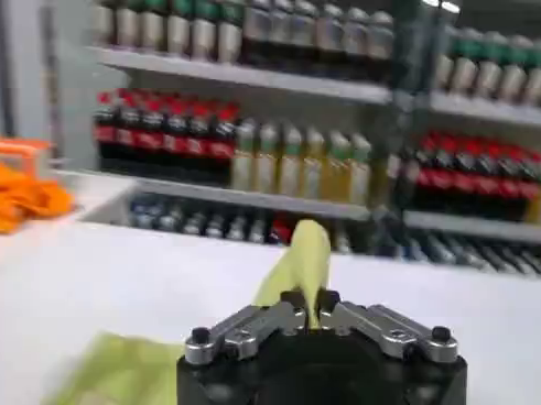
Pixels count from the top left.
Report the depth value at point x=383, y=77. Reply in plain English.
In camera coordinates, point x=383, y=77 has a depth of 1065 millimetres.
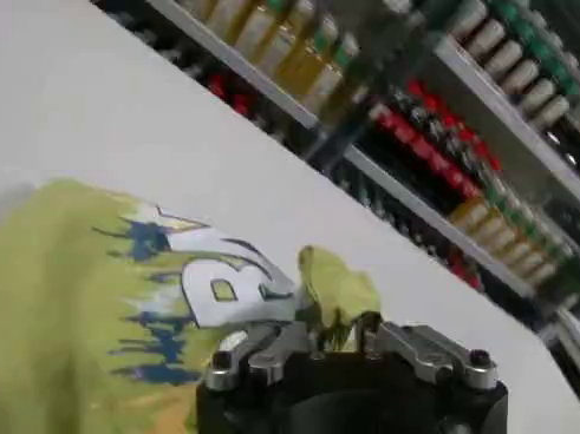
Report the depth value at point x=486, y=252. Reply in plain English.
In camera coordinates, point x=486, y=252 has a depth of 1255 millimetres.
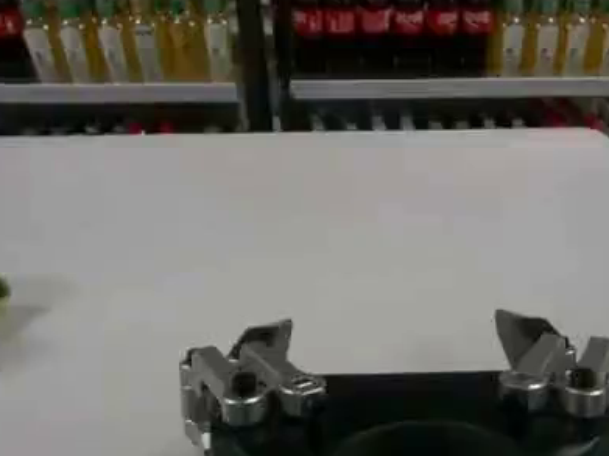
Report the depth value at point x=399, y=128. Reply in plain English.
In camera coordinates, point x=399, y=128 has a depth of 1230 millimetres.
